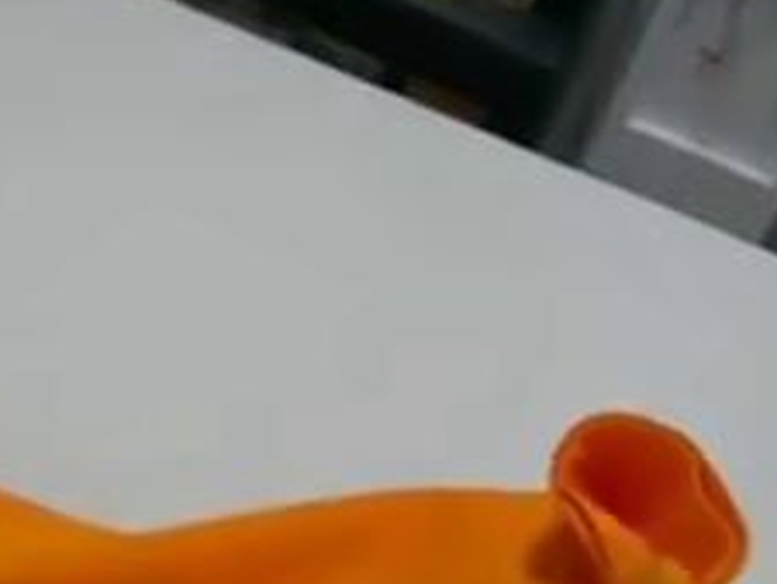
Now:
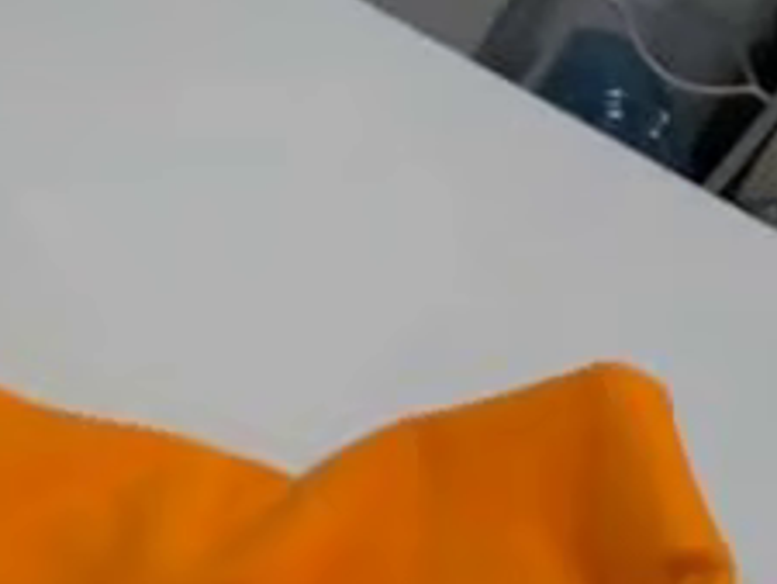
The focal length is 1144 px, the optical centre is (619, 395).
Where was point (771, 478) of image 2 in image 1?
out of view
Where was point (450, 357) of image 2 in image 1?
out of view
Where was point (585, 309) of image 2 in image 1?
out of view
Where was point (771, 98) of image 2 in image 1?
out of view
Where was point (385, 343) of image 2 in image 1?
out of view
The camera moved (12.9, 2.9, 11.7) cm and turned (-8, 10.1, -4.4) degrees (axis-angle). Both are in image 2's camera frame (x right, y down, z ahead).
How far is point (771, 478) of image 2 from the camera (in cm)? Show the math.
In image 1: out of view, so can't triangulate
Depth: about 48.2 cm
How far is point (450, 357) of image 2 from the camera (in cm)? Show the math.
In image 1: out of view, so can't triangulate
Depth: about 40.9 cm
